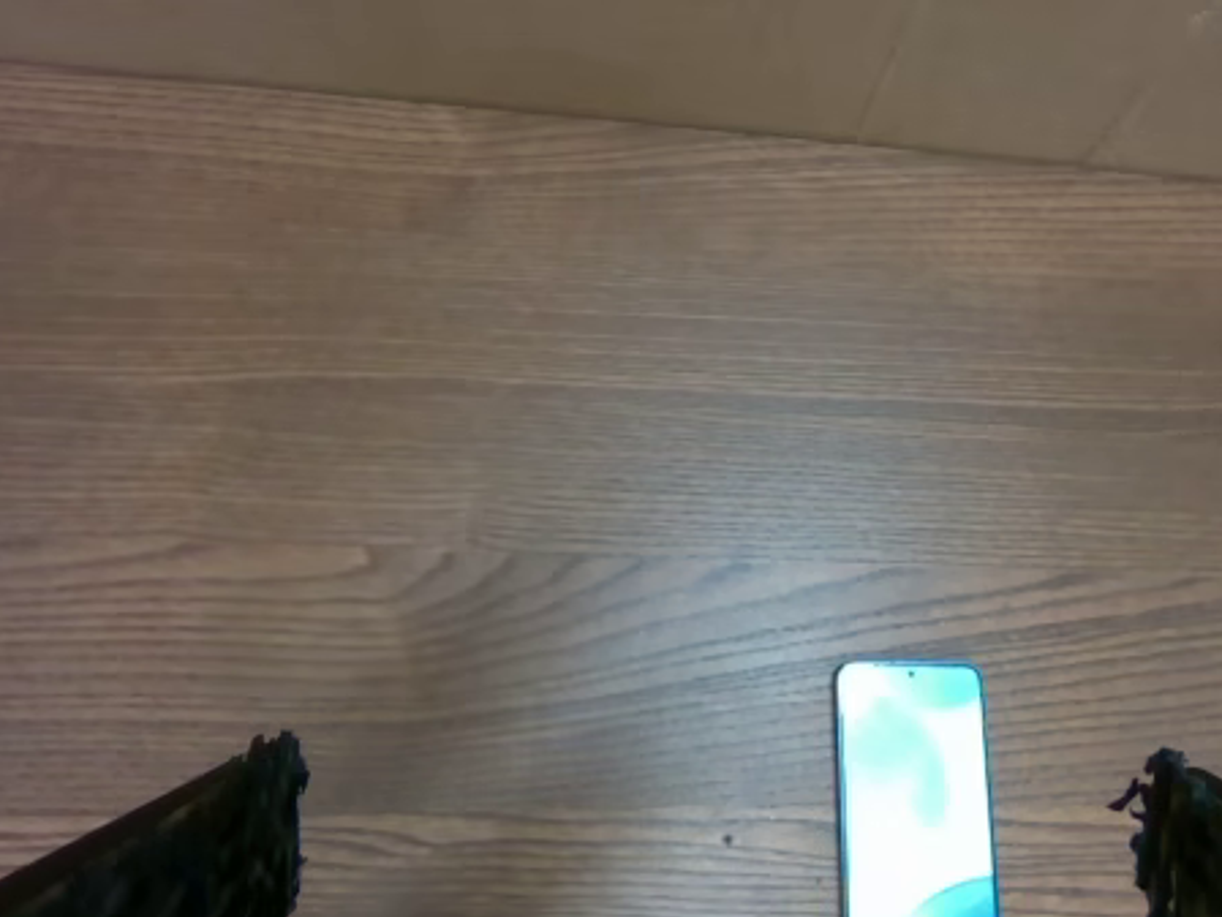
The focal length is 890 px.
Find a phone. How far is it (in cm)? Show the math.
Position in the image: (910, 706)
Endpoints: (839, 823), (989, 818)
Span in the image = √((989 − 839)² + (823 − 818)²) = 150 px
Real span ≈ 7.4 cm
Depth = focal length × real span ÷ span in the image = 890 × 7.4 ÷ 150 = 43.9 cm
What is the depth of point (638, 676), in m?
0.431
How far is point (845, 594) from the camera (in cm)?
45.6
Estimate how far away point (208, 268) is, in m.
0.453
